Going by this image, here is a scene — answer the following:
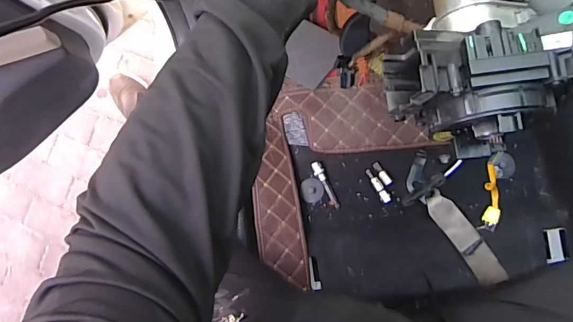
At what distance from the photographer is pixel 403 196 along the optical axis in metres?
0.784

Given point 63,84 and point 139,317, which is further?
point 63,84

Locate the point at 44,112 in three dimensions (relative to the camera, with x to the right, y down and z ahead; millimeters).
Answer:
(-384, -78, 666)

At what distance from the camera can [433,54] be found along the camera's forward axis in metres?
0.301

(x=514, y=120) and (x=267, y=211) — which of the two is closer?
(x=514, y=120)

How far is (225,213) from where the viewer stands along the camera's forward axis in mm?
332

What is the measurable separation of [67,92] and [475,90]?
628mm

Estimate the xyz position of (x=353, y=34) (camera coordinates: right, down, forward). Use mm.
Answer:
(80, -152, 503)

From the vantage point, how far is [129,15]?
873mm

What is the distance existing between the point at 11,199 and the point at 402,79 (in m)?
1.285

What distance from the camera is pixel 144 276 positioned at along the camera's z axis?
0.279m

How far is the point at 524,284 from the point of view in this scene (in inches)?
17.91

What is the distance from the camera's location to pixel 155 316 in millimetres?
267

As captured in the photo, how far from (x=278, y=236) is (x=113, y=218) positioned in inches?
19.63

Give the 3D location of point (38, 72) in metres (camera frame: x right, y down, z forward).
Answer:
(-0.354, -0.126, 0.598)

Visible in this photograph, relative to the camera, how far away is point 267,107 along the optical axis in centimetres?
33.7

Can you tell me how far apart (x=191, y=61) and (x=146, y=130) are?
62 millimetres

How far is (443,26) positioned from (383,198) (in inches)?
18.69

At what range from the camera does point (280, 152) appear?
811 mm

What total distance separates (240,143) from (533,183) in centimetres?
64.9

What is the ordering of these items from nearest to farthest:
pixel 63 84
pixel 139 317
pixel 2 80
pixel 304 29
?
pixel 139 317 → pixel 2 80 → pixel 63 84 → pixel 304 29

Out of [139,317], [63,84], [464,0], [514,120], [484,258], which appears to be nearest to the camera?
[139,317]

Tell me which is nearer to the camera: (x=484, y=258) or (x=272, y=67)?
(x=272, y=67)
